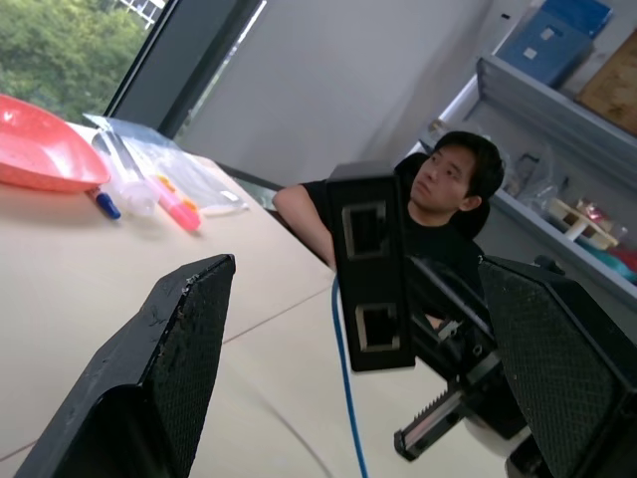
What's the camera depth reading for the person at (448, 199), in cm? The person at (448, 199) sits about 106.2 cm away.
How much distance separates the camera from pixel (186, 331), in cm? 7.0 cm from the camera.
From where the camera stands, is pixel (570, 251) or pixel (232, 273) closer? Closer: pixel (232, 273)
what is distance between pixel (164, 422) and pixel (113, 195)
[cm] Somewhere around 41.8 cm.
